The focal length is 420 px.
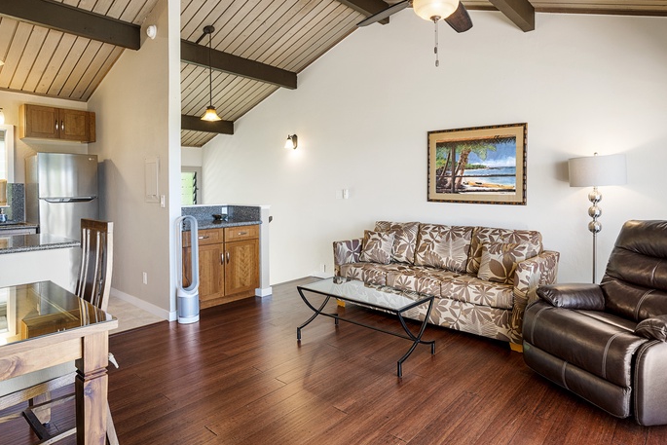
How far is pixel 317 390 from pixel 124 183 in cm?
355

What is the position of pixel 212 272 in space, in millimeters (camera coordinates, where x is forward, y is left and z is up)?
(4691, 1347, -550)

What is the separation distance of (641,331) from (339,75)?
4.71 m

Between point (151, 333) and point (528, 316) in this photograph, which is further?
point (151, 333)

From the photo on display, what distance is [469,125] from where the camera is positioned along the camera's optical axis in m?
4.69

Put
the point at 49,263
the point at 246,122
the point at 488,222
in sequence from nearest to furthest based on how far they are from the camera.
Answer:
the point at 49,263, the point at 488,222, the point at 246,122

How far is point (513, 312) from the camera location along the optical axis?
3487 millimetres

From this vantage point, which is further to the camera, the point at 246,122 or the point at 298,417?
the point at 246,122

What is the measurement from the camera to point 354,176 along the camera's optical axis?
5776 mm

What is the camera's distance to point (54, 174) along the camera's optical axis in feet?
16.2

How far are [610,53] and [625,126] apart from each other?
0.68 m

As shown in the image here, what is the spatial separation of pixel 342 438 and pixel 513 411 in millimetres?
1062

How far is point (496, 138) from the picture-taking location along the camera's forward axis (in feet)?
14.7

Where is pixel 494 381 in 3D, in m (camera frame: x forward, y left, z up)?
(2.94, -1.10, -1.09)

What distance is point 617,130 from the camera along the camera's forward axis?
3.78 meters

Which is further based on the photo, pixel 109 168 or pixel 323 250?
pixel 323 250

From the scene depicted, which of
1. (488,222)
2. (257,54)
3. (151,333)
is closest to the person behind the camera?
(151,333)

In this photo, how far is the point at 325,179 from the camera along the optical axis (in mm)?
6132

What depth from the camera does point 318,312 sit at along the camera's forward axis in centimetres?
376

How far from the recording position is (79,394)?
5.24 ft

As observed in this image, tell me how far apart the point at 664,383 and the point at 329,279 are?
2.57 meters

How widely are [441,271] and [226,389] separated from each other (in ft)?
8.13

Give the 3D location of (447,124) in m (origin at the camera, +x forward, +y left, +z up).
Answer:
(4.86, -1.32, 1.14)
